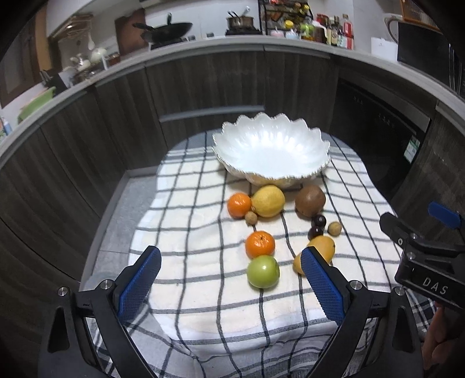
Looking at the checked cloth at pixel x=202, y=322 and the white scalloped bowl at pixel x=264, y=150, what sits nearer the lens is the checked cloth.
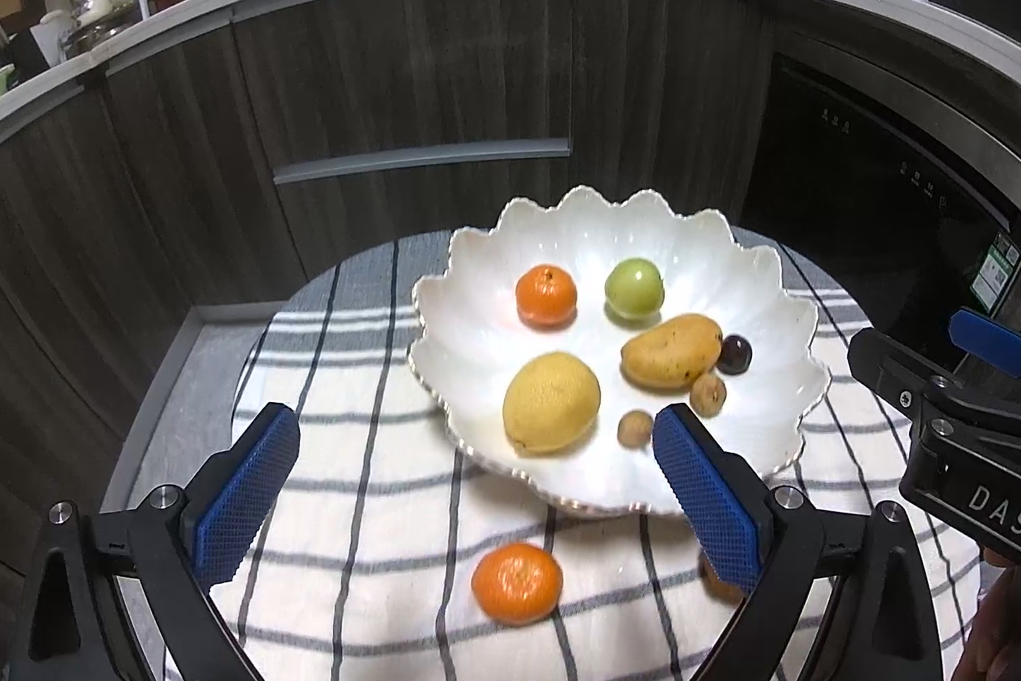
Looking at the small mandarin at pixel x=545, y=289 and the lemon at pixel x=553, y=397, what sits nearer the lens is the lemon.
